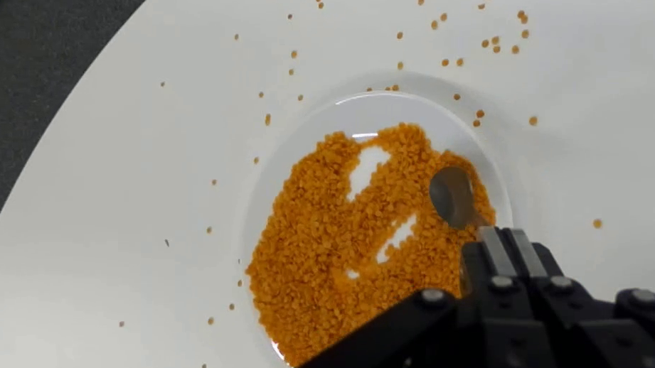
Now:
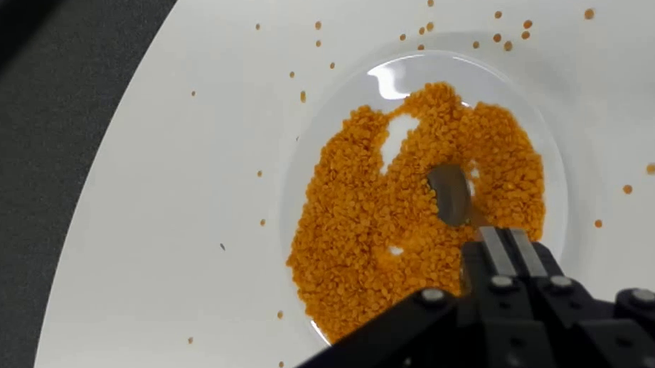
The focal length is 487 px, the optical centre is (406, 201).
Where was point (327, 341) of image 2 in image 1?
[278, 351]
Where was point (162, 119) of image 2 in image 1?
[130, 105]
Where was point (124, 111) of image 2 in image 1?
[89, 88]
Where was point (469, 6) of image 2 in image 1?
[446, 54]
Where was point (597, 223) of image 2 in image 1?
hidden
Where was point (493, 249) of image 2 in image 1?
on the gripper
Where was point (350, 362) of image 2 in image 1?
on the gripper
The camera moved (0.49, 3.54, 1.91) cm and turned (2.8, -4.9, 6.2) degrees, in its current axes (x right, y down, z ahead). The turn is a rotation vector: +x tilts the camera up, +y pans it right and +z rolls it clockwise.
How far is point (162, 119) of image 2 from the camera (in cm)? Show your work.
Match in image 1: (130, 105)
Lens distortion: small
Without the rotation = (130, 105) rotated by (-2.8, 4.9, -6.2) degrees = (177, 160)
Shift in y = 160 - 119 = 41 px
Pixels from centre = 160 - 201 = -41 px
Depth = (focal length * move down - pixels from centre * move ahead) / shift = (487 * 3.54 - (-41) * 1.91) / 41 = (1723.98 - (-78.31)) / 41 = 1802.29 / 41 = 44.0 cm
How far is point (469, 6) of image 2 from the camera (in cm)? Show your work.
Match in image 1: (446, 54)
Lens distortion: small
Without the rotation = (446, 54) rotated by (-2.8, 4.9, -6.2) degrees = (473, 73)
Shift in y = 73 - 6 = 67 px
Pixels from centre = 73 - 201 = -128 px
Depth = (focal length * move down - pixels from centre * move ahead) / shift = (487 * 3.54 - (-128) * 1.91) / 67 = (1723.98 - (-244.48)) / 67 = 1968.46 / 67 = 29.4 cm
